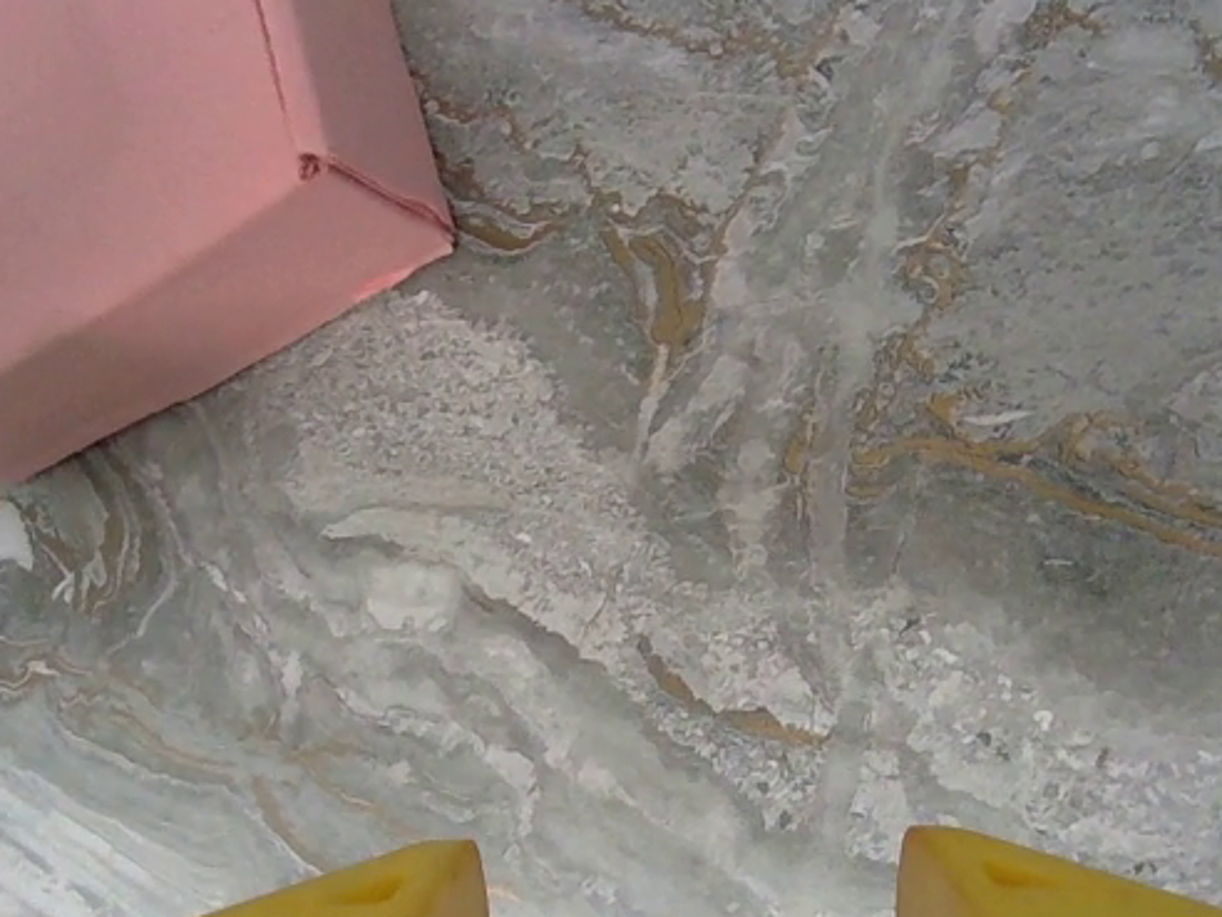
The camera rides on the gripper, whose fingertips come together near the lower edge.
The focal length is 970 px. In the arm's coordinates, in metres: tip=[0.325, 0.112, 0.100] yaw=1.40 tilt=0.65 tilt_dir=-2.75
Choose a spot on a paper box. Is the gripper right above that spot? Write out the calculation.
Paper box: pixel (157, 150)
Going straight down, the gripper lands at: (871, 752)
Gap right in the image ≈ -0.119 m
Gap up in the image ≈ 0.114 m
Image right, in the arm's axes = (cos(yaw), sin(yaw)) = (cos(1.40), sin(1.40)) = (0.170, 0.985)
Image up, in the arm's axes = (-sin(yaw), cos(yaw)) = (-0.985, 0.170)
Move = gap right × image right + gap up × image up = -0.119 × (0.170, 0.985) + 0.114 × (-0.985, 0.170) = (-0.133, -0.098) m
Goal = tip + move = (0.325, 0.112) + (-0.133, -0.098) = (0.192, 0.014) m
Distance to move = √((-0.133)² + (-0.098)²) = 0.165 m
Lined up (within 0.02 m)? 0.165 ≥ 0.02, so no
